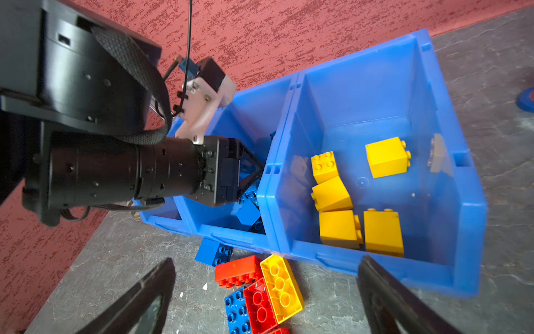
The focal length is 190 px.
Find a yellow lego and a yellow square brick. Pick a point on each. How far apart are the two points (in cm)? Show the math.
Yellow lego: pixel (388, 158), depth ≈ 23.2 cm
Yellow square brick: pixel (331, 196), depth ≈ 23.8 cm
Difference across the image ≈ 8.3 cm
Depth difference = 23.8 - 23.2 = 0.6 cm
Straight-line distance = √(difference across the image² + depth difference²) = √(8.3² + 0.6²) = 8.3 cm
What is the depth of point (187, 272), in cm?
32.4
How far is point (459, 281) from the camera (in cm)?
12.9
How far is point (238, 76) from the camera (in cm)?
58.3
